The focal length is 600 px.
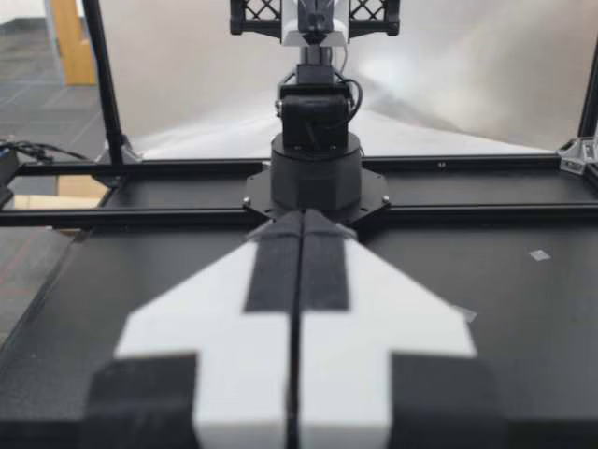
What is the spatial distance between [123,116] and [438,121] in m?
0.605

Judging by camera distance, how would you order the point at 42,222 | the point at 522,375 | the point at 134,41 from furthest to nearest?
the point at 134,41, the point at 42,222, the point at 522,375

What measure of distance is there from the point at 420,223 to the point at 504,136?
42.9 centimetres

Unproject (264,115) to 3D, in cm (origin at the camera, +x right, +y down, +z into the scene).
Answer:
(-6.0, -22.6, 114.3)

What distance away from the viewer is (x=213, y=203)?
0.900 metres

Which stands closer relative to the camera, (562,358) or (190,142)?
(562,358)

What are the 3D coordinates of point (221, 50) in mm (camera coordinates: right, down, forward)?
(-134, -330, 1076)

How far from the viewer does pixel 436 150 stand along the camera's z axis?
108.8 cm

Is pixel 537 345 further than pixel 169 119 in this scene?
No

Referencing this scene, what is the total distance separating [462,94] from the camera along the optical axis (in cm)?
113.6

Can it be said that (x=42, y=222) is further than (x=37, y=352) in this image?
Yes

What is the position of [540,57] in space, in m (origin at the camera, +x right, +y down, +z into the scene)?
(0.437, -0.315, 1.064)

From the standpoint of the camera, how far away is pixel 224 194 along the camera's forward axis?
930 mm

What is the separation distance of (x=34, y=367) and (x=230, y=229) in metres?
0.323

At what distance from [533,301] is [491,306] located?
0.050 metres

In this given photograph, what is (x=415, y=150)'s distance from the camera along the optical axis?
3.578 feet

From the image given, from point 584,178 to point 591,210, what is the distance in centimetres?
15.9

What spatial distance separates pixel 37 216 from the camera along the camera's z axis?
33.11 inches

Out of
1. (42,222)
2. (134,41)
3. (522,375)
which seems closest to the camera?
(522,375)

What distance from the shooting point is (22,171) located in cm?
95.8

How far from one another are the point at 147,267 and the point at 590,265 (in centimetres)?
53.9

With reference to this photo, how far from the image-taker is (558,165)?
0.990 m

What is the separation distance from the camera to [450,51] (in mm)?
1103
